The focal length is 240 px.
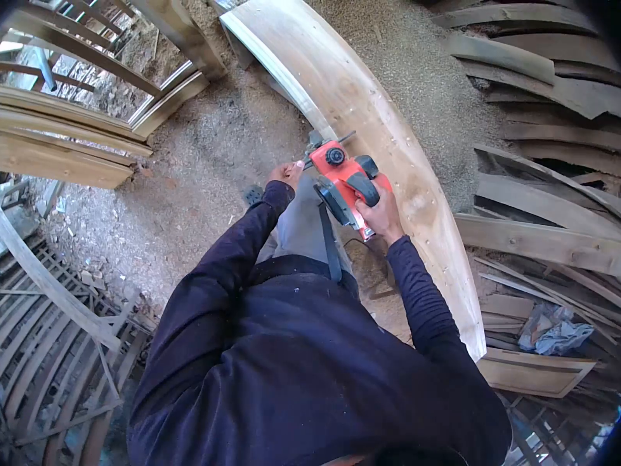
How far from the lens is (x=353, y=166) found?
0.520 meters

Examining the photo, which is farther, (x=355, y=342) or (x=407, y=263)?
(x=407, y=263)

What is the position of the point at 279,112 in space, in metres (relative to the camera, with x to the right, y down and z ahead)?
(-0.157, -0.649, 1.163)

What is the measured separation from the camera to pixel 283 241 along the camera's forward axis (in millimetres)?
726

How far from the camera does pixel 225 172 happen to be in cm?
124.2

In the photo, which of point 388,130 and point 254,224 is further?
point 388,130

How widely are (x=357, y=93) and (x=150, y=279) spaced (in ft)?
5.583

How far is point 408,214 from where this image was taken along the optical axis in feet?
2.097

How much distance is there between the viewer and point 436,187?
0.631 m

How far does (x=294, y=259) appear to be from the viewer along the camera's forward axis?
0.560 metres

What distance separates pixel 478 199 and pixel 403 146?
3.856 feet

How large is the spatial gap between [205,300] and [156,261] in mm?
1408

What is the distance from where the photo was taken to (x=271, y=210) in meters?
0.475

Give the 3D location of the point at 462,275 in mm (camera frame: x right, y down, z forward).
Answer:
(536, 141, 706)

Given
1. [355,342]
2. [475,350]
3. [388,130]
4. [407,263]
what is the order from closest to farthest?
[355,342] → [407,263] → [388,130] → [475,350]

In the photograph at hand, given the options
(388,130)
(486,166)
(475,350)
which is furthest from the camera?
(486,166)

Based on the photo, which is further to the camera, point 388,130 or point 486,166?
point 486,166

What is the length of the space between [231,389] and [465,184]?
1624 mm

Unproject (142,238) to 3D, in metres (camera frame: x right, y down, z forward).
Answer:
(-1.112, 0.024, 1.302)

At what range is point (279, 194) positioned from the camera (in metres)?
0.498

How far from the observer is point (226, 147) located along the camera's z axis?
120.9 centimetres

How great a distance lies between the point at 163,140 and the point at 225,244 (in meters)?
1.100

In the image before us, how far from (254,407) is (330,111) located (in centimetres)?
61.8
